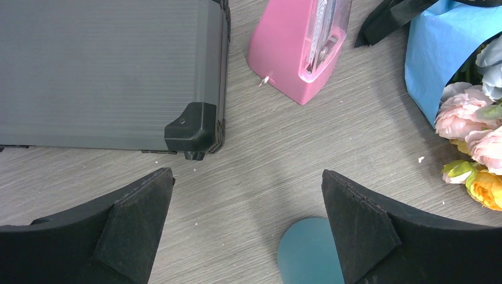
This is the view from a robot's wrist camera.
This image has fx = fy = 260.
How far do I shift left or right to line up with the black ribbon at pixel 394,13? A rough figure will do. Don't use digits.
right eighteen centimetres

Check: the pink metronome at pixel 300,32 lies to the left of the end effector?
nope

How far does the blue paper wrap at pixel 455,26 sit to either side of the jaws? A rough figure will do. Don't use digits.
right twenty-two centimetres

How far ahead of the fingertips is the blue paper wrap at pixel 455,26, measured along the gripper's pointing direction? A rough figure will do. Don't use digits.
eighteen centimetres

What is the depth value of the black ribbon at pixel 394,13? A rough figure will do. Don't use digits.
thirty centimetres

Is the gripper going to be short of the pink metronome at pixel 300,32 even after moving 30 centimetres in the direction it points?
nope

